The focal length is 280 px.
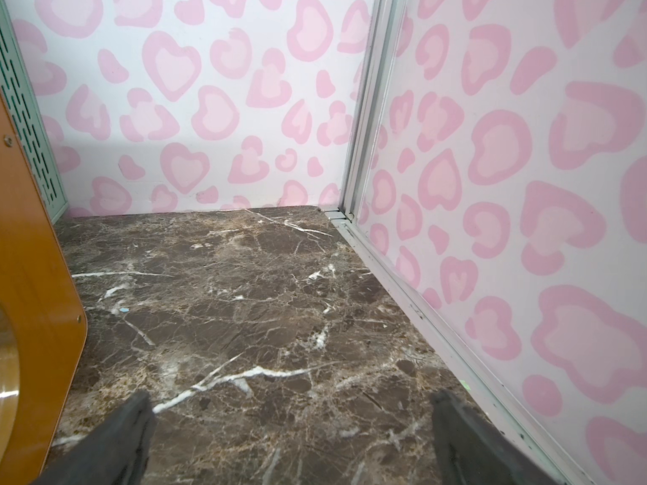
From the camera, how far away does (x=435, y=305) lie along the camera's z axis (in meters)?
0.412

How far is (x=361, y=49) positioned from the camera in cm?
45.9

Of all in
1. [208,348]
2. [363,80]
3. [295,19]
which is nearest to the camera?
[208,348]

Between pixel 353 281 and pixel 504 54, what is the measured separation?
269 mm

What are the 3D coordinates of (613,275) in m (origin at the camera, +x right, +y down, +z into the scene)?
(0.226, 0.024, 0.252)

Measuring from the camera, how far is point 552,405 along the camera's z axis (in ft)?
0.953

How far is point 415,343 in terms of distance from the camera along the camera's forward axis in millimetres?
289

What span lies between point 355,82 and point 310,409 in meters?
0.453

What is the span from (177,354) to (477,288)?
0.331m

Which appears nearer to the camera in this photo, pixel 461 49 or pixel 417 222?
pixel 461 49

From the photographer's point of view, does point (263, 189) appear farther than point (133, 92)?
Yes

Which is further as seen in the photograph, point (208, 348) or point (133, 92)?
point (133, 92)

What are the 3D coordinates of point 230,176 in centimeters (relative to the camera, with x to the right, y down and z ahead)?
(-15.9, -10.4, 46.8)

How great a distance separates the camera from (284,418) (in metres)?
0.205

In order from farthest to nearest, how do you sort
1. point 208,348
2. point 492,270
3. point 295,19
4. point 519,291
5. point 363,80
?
point 363,80 > point 295,19 > point 492,270 > point 519,291 > point 208,348

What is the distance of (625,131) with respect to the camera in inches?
9.50

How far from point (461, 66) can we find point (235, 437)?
1.384ft

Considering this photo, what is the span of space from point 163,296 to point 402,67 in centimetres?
43.8

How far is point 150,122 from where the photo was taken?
1.273ft

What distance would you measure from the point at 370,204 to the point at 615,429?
378 mm

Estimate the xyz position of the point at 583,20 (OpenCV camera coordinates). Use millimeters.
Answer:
(207, -167, 258)

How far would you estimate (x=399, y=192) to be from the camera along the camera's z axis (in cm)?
46.6

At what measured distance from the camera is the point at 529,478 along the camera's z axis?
66 mm
